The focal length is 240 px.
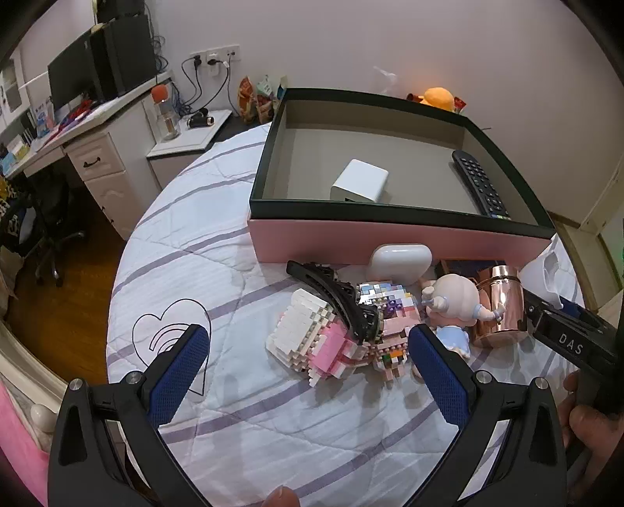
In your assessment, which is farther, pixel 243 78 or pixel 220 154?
pixel 243 78

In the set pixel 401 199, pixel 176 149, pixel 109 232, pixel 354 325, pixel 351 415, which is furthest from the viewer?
pixel 109 232

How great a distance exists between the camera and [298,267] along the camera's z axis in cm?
16.2

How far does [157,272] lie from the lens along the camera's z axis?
0.165 meters

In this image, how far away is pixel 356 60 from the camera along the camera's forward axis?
2.557ft

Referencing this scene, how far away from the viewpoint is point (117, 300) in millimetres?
151

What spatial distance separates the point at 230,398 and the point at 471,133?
422mm

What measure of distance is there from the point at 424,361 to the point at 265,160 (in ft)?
0.548

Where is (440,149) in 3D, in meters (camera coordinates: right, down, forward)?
(0.198, -0.158, 0.290)

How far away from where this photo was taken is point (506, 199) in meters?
0.210

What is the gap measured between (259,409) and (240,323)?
57 millimetres

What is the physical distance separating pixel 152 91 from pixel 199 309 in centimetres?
100.4

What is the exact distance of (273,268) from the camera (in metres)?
0.174

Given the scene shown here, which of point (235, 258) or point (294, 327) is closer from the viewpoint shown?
point (294, 327)

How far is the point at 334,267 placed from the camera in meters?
0.174

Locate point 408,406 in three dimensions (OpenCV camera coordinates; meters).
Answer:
(0.064, 0.093, 0.118)

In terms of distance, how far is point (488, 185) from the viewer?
0.734 ft
